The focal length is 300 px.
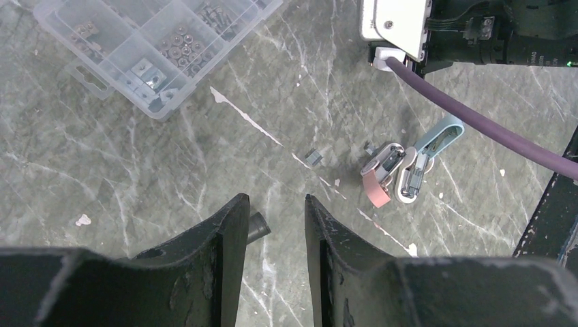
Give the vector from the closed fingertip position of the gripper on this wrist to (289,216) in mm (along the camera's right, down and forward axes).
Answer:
(7, 38, 174)

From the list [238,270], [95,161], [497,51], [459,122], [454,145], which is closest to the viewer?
[238,270]

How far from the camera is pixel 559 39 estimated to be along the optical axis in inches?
8.09

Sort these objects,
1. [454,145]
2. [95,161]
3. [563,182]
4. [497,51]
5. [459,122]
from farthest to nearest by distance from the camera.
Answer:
1. [563,182]
2. [454,145]
3. [459,122]
4. [95,161]
5. [497,51]

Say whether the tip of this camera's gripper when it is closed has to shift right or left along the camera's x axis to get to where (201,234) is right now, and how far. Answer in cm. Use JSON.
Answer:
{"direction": "left", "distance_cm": 2.1}

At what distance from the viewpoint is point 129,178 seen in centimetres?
28.9

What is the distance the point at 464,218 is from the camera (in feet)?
1.236

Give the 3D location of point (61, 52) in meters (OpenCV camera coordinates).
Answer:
(-0.223, -0.111, 0.286)

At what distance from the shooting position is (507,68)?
42.2 centimetres

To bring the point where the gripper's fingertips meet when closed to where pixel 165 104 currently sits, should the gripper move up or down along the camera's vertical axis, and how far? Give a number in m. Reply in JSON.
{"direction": "up", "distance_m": 0.073}

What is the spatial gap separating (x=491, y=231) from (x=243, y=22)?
39.9 cm

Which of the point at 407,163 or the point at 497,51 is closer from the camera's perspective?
the point at 497,51

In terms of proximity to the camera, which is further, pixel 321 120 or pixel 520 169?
pixel 520 169

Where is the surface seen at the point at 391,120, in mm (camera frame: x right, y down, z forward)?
(129, -55, 366)

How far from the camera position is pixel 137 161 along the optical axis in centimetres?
29.2

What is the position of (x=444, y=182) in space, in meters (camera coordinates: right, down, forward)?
(0.200, 0.022, 0.375)

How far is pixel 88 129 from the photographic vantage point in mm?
285

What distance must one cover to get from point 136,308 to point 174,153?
0.898ft

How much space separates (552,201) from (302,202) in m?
0.369

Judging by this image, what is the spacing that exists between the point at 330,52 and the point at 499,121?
0.261 meters

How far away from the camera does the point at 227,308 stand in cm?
10.0

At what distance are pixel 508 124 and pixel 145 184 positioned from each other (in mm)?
475

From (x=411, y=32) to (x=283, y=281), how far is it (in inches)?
10.26

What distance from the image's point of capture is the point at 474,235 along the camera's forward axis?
0.378 m

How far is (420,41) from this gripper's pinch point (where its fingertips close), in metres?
0.163

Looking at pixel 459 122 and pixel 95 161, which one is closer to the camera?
pixel 95 161

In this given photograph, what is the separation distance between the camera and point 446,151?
0.381 metres
